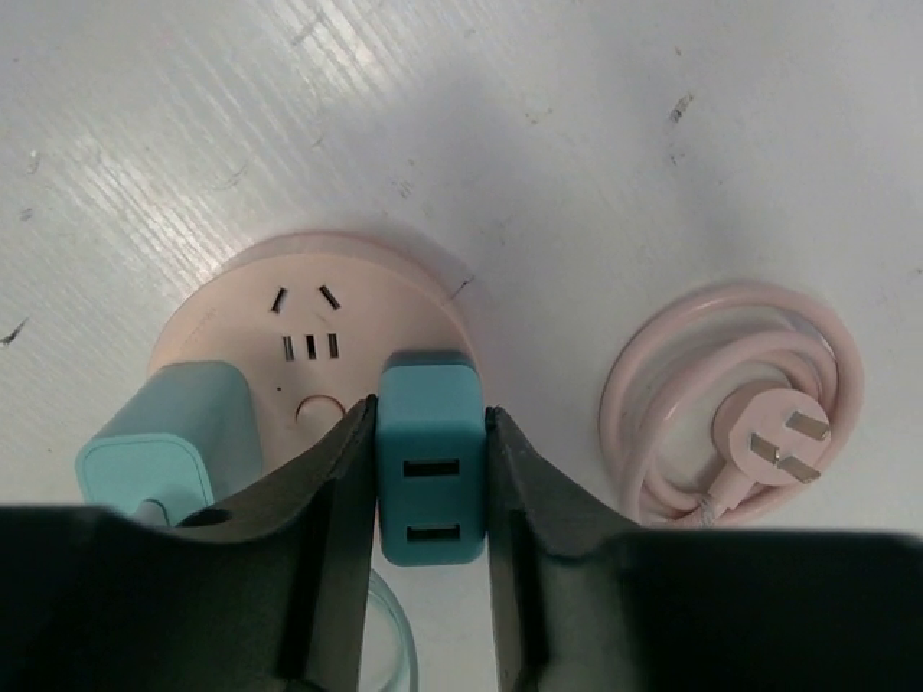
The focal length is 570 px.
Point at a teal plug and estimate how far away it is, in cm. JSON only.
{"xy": [178, 450], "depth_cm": 13.0}
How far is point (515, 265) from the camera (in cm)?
18.7
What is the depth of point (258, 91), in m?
0.160
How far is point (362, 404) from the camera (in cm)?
13.8
